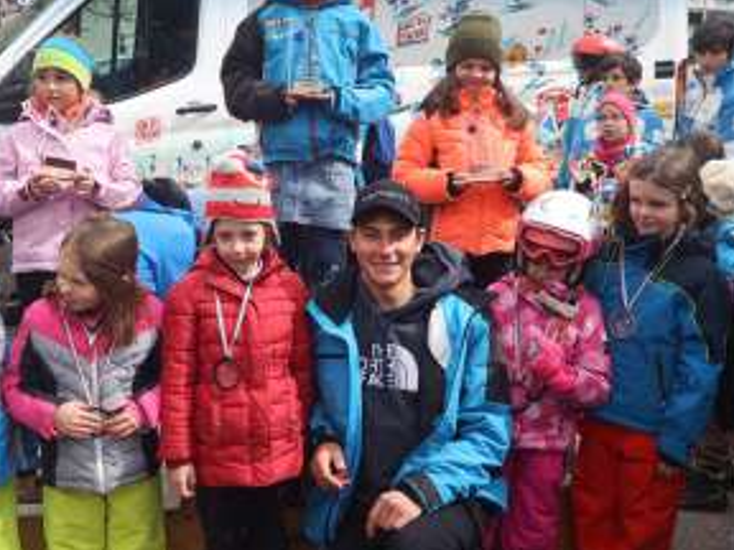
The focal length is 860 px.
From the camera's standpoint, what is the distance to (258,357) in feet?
8.88

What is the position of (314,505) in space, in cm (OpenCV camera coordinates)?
(-18, 76, 288)

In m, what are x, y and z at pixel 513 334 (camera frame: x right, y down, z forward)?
(0.50, 0.20, 3.07)

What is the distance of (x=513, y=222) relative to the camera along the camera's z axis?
3.88 meters

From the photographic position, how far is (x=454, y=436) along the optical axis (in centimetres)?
280

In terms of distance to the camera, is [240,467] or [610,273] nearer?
[240,467]

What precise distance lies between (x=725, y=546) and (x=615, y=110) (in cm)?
226

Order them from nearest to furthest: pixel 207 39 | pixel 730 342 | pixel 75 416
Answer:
pixel 75 416 → pixel 730 342 → pixel 207 39

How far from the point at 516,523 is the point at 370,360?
823 mm

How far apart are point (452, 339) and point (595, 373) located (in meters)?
0.57

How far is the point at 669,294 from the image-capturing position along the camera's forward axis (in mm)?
3095

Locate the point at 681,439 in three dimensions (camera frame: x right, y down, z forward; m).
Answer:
(1.04, 0.54, 3.02)

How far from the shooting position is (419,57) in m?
6.33

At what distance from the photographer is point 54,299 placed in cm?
274

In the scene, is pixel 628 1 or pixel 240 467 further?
pixel 628 1

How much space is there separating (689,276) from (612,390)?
0.48 m

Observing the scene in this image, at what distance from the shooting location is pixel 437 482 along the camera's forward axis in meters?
2.68

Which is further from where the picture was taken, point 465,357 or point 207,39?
point 207,39

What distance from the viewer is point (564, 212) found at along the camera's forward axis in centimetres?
300

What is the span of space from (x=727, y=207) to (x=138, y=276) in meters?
2.26

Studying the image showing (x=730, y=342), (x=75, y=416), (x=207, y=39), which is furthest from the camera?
(x=207, y=39)

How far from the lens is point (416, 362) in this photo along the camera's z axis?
277 cm

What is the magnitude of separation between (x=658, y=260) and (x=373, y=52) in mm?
1436
